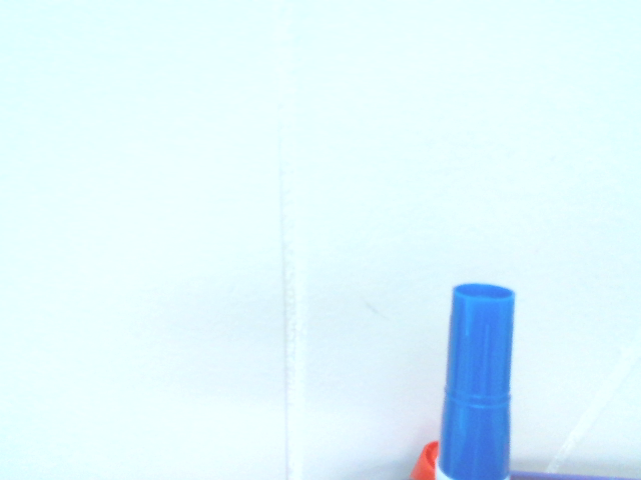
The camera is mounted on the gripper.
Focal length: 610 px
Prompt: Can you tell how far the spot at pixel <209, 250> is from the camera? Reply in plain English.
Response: Roughly 17.4 cm.

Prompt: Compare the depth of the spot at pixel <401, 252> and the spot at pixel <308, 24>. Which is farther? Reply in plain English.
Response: The spot at pixel <401, 252> is deeper.

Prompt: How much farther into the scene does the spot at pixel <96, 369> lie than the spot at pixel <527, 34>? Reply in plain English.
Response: The spot at pixel <96, 369> is farther by 6.8 cm.

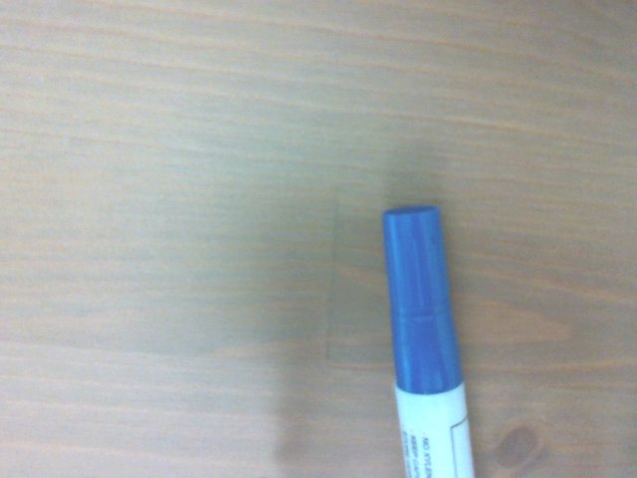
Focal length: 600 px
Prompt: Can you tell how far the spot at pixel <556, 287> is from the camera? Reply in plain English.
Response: Roughly 14.4 cm.

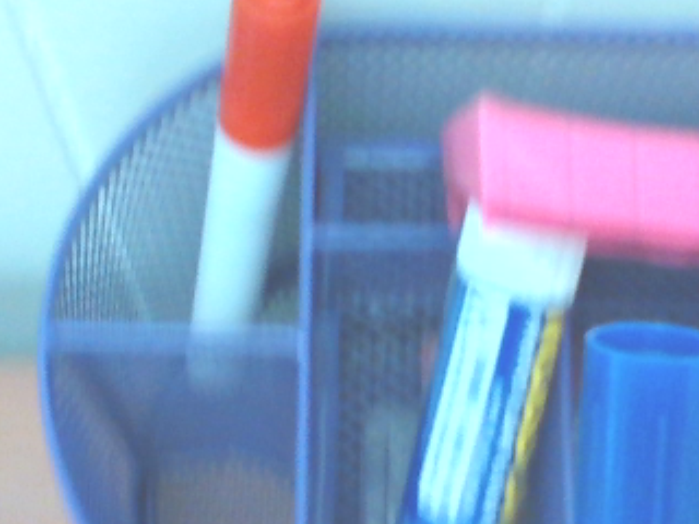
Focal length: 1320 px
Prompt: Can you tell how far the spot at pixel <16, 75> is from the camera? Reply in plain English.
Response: Roughly 27.6 cm.

